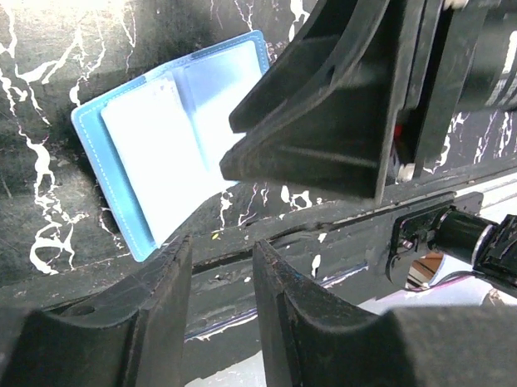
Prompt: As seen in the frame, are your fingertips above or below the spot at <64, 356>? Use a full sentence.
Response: The fingertips appear above the spot at <64, 356> in the frame.

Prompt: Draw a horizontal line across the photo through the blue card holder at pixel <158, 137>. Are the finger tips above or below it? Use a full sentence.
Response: In the photo, the finger tips are below the blue card holder at pixel <158, 137>.

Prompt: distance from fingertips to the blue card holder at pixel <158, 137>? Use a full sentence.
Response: The Euclidean distance from the gripper fingertips to the blue card holder at pixel <158, 137> is 0.11 m.

